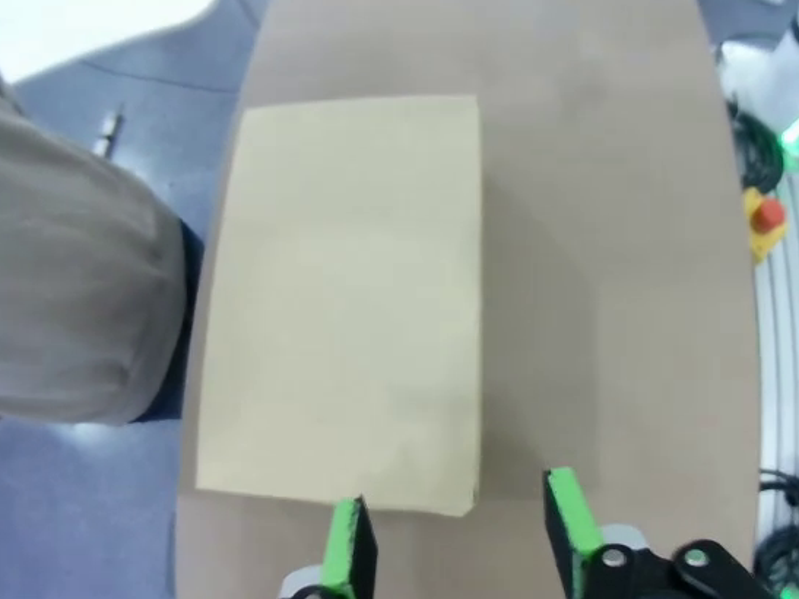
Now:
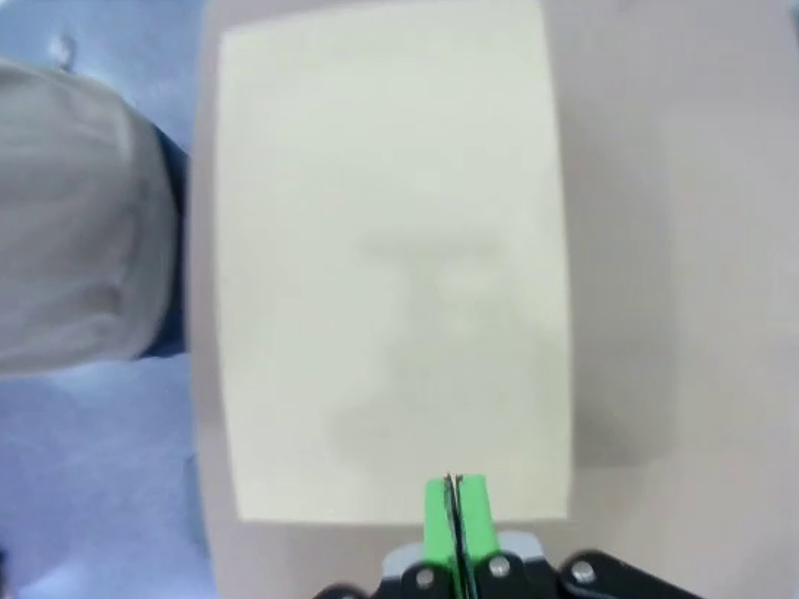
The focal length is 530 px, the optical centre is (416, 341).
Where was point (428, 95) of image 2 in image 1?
[385, 168]
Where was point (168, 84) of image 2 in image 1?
[201, 172]
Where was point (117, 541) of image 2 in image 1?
[94, 594]
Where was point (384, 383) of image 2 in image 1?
[327, 381]
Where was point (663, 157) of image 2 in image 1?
[593, 234]
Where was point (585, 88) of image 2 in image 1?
[528, 178]
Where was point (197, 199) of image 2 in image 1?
[209, 248]
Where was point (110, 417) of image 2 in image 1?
[105, 474]
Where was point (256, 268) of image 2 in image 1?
[242, 286]
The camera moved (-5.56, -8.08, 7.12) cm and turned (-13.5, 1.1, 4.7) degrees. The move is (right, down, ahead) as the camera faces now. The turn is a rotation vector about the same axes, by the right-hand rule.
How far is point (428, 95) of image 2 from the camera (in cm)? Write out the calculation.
Match in image 1: (385, 168)
Lens distortion: too large to triangulate
Depth ≈ 29.7 cm
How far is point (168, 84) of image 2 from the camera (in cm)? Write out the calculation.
Match in image 1: (201, 172)
Lens distortion: too large to triangulate
Depth ≈ 134.8 cm
